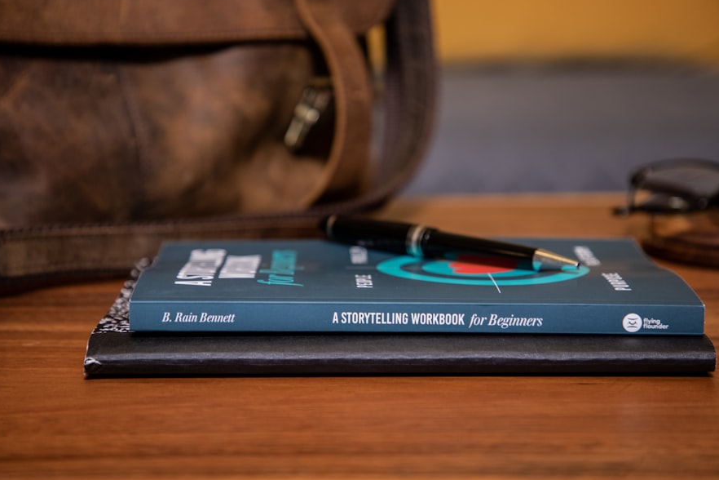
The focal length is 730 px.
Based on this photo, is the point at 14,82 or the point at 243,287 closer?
the point at 243,287

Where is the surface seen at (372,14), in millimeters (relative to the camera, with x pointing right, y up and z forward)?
(10, 175, 568)

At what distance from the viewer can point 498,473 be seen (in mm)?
245

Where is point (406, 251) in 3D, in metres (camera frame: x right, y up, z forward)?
(0.03, -0.01, 0.41)

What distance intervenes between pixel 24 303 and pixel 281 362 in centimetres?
20

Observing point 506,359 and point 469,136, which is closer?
point 506,359

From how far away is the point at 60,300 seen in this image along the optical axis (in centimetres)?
43

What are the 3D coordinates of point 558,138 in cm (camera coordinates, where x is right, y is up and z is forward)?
(23, 12, 85)

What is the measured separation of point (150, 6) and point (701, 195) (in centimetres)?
43

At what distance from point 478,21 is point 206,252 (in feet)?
2.94

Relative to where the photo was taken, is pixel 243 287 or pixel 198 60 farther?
pixel 198 60

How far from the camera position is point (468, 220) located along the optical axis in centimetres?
62

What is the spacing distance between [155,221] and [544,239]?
263 mm

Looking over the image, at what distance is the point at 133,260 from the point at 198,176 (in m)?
0.08

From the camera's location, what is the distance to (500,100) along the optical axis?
1.00 m

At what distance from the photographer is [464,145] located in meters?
0.86

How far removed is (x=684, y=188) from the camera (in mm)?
585

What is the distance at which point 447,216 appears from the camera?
25.3 inches

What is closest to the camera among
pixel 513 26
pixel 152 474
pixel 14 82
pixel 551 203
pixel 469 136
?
pixel 152 474

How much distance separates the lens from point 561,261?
36 cm

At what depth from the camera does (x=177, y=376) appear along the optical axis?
32 cm

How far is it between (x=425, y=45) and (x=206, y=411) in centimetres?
40

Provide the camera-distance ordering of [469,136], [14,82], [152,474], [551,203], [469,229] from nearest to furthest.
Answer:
[152,474] → [14,82] → [469,229] → [551,203] → [469,136]
